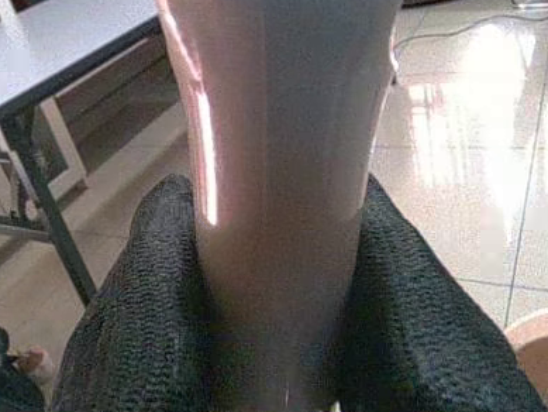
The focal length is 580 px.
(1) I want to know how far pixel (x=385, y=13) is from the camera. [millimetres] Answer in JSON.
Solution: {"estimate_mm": 61}
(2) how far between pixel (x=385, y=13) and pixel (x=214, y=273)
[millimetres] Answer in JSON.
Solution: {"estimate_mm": 34}
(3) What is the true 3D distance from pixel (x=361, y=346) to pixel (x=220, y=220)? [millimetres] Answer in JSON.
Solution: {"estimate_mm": 23}
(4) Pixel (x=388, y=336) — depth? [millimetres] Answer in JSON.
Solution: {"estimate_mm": 66}
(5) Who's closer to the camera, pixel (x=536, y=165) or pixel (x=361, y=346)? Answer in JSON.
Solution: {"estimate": "pixel (x=361, y=346)"}
